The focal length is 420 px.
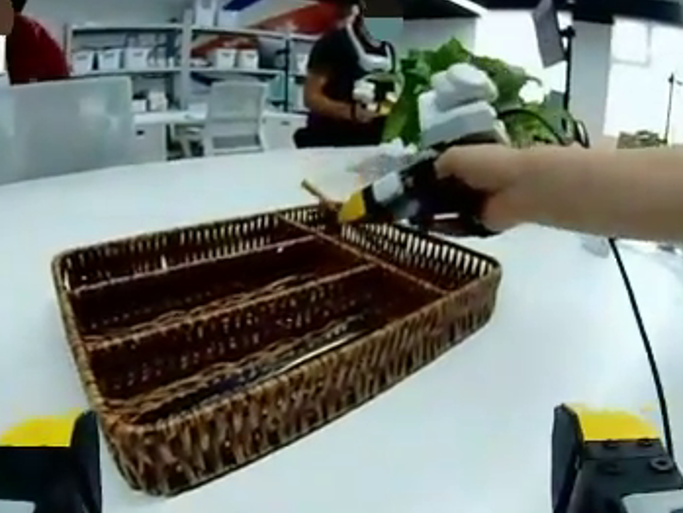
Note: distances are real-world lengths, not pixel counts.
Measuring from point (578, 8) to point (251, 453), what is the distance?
547.0cm

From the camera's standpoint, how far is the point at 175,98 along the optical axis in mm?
3858

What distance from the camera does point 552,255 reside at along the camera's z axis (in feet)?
1.81

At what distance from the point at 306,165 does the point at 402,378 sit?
825 mm

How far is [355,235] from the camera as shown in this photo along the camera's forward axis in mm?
513

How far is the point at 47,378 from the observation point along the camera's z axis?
0.24 m

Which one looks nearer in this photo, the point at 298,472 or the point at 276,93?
the point at 298,472

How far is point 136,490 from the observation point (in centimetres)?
17.4

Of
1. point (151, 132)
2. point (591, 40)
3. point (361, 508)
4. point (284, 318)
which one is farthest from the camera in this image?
point (591, 40)

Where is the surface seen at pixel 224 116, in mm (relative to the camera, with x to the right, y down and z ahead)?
(-748, -900, 2481)

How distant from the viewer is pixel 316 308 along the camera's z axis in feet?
1.08

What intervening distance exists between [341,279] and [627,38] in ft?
17.44

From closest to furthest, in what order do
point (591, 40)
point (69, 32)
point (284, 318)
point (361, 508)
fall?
point (361, 508) < point (284, 318) < point (69, 32) < point (591, 40)

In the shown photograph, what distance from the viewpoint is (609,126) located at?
12.973 feet

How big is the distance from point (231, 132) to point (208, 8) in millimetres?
2306

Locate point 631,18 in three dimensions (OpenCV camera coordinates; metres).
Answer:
(3.547, -2.738, 3.410)

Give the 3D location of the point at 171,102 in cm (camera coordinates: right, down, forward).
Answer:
(-176.7, -160.6, 385.6)

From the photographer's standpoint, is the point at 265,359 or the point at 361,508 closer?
the point at 361,508

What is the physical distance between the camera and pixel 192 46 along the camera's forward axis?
377.8cm

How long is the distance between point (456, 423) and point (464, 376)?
5.3 cm

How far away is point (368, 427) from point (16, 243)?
52.6 centimetres

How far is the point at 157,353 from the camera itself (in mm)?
245

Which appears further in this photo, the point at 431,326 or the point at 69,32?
the point at 69,32
